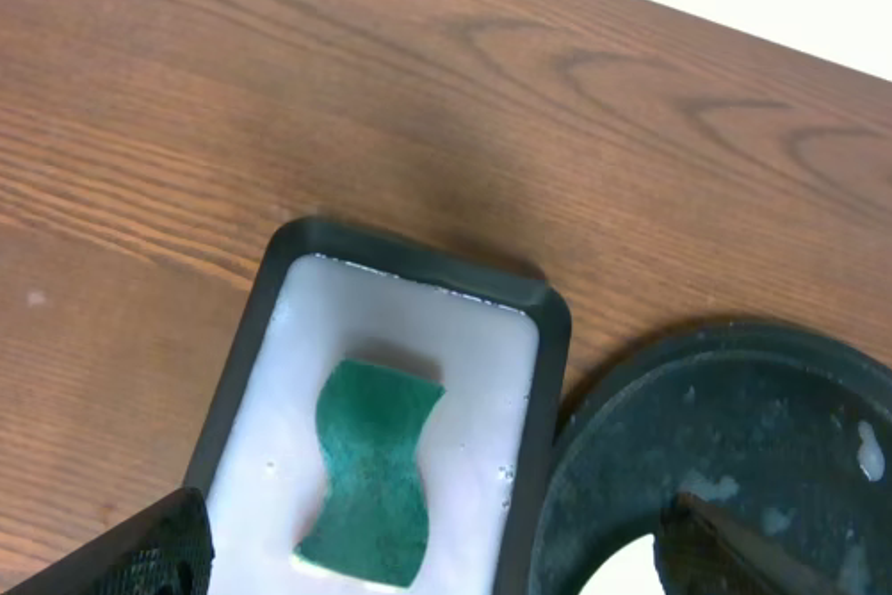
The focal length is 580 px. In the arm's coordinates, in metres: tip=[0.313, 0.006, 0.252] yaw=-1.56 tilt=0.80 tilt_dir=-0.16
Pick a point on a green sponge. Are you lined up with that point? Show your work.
Green sponge: at (365, 544)
Where the gripper would land if lowered vertically: (356, 512)
Error right in the picture: about 0.006 m
Error up in the picture: about -0.016 m
Picture right, in the arm's axes = (cos(yaw), sin(yaw)) = (cos(-1.56), sin(-1.56)) = (0.011, -1.000)
Picture up, in the arm's axes = (-sin(yaw), cos(yaw)) = (1.000, 0.011)
Move = error right * picture right + error up * picture up = 0.006 * (0.011, -1.000) + (-0.016) * (1.000, 0.011) = (-0.016, -0.006) m
Target = tip + move = (0.313, 0.006) + (-0.016, -0.006) = (0.297, 0.000) m
Distance to move = sqrt((-0.016)^2 + (-0.006)^2) = 0.017 m
Lined up (within 0.02 m)? 0.017 < 0.02, so yes
